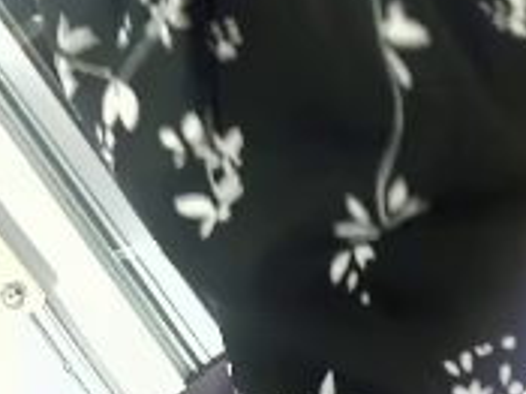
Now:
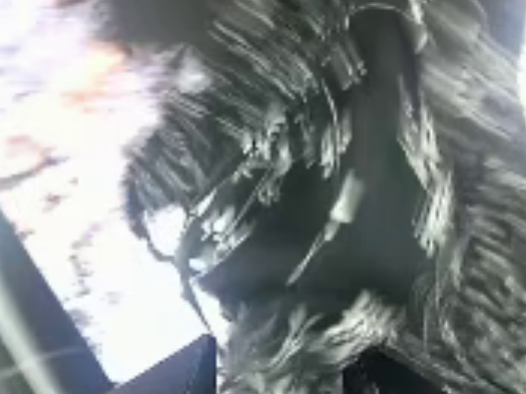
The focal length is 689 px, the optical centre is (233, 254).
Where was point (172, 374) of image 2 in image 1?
on the gripper
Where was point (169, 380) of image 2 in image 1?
on the gripper
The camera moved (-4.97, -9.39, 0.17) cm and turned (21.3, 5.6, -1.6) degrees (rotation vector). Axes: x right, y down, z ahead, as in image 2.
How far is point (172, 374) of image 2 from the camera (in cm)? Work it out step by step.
Same point in image 1: it moves with the camera, so can't triangulate
Depth by eye ≈ 13.9 cm
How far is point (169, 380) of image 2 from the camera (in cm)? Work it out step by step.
Same point in image 1: it moves with the camera, so can't triangulate
Depth by eye ≈ 13.5 cm
